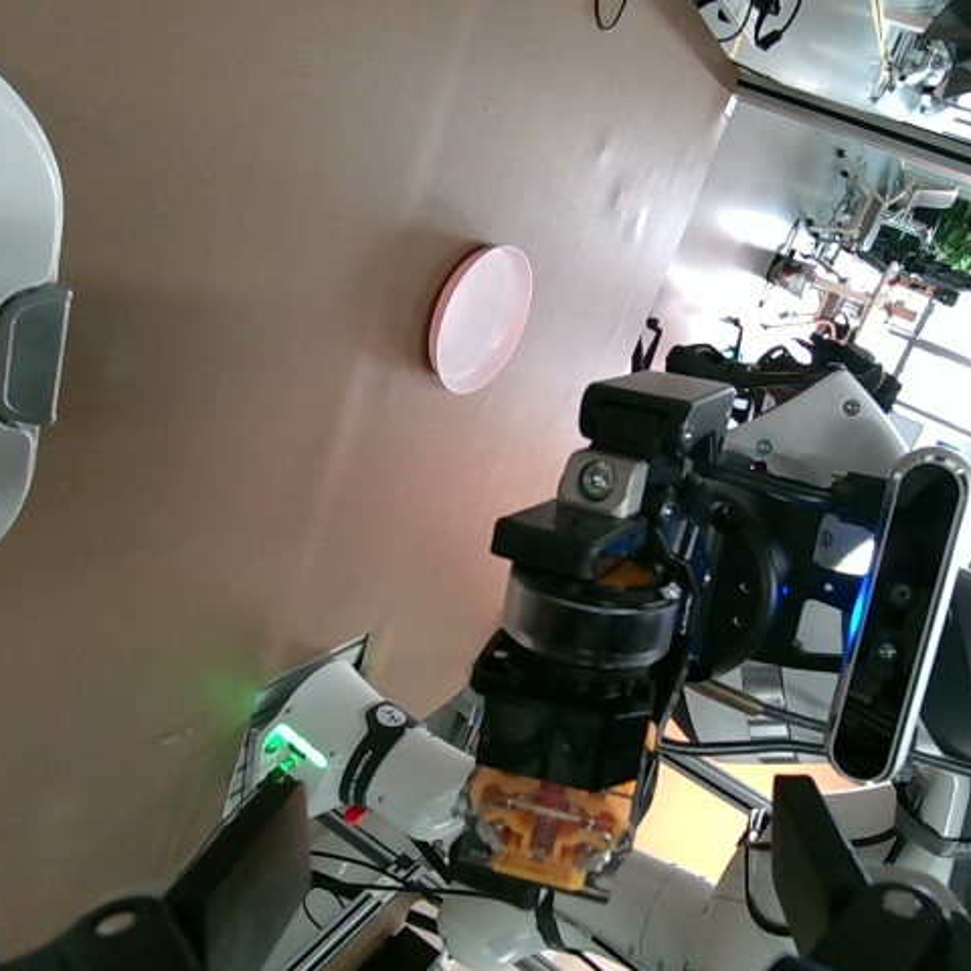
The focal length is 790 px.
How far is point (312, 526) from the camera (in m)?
0.848
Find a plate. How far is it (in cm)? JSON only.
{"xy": [482, 308], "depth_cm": 93.8}
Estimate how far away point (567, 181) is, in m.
0.990
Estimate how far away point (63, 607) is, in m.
0.605
